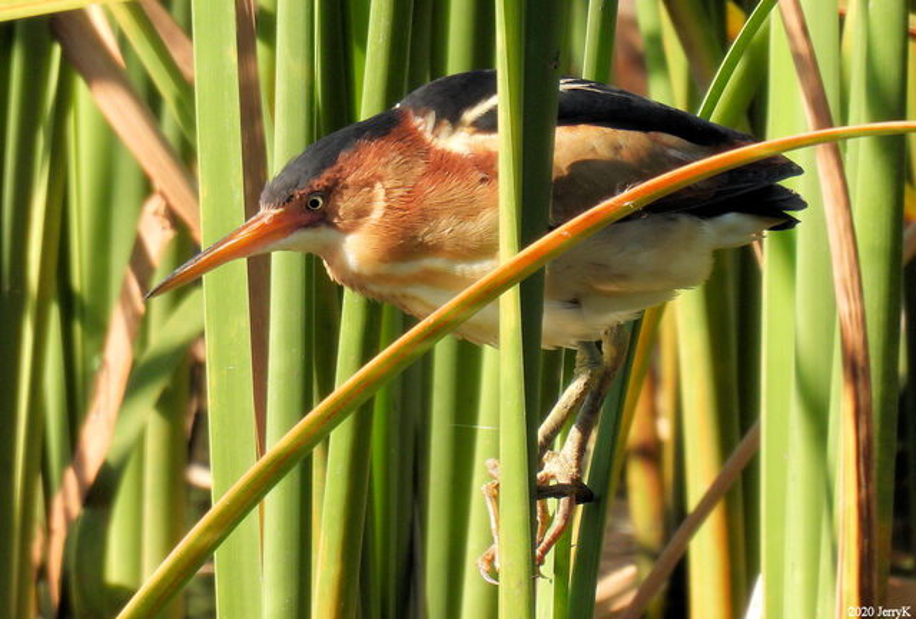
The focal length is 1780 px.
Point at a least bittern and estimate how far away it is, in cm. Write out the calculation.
Position in the image: (448, 231)
Edges: (162, 282), (792, 225)
Size in pixels = √((792 - 162)² + (282 - 225)²) = 633 px
Physical size ≈ 23.5 cm
Depth = focal length × physical size / size in pixels = 1780 × 23.5 / 633 = 66.1 cm
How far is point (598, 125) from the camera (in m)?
0.67
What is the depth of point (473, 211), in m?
0.65
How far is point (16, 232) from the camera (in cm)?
70.5
